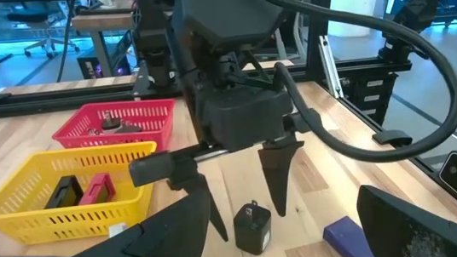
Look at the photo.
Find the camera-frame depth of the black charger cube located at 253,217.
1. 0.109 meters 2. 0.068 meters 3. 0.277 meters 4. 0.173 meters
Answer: 3. 0.277 meters
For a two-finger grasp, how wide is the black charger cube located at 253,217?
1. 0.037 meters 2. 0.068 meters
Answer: 1. 0.037 meters
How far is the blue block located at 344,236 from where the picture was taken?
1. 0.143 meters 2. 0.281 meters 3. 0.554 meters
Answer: 2. 0.281 meters
